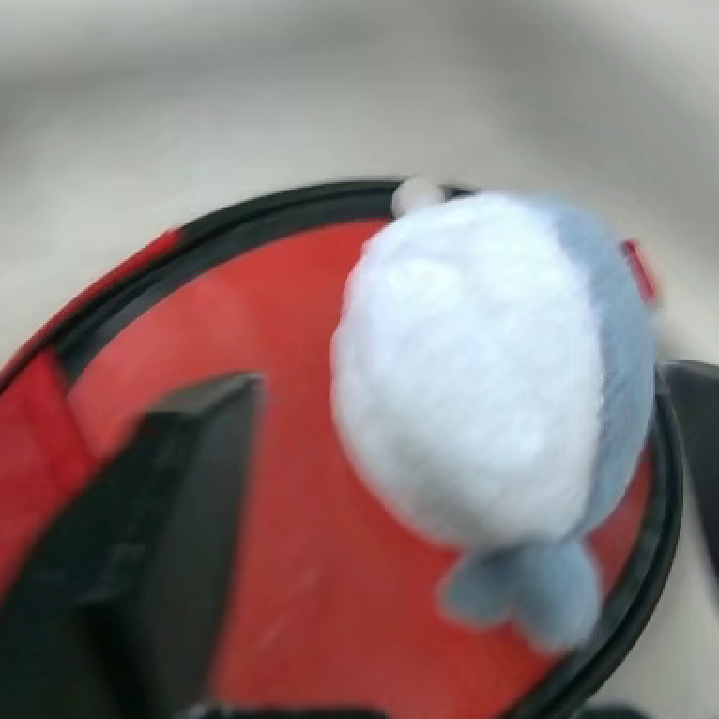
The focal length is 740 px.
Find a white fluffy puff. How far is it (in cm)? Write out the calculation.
Pixel: (466, 353)
Edges: (467, 198), (467, 549)
Apparent size = 549 − 198 = 351 px
Real size ≈ 7.0 cm
Depth = focal length × real size / apparent size = 740 × 7.0 / 351 = 14.8 cm
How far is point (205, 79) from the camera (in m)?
0.289
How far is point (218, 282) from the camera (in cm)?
22.3
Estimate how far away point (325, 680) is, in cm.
17.2
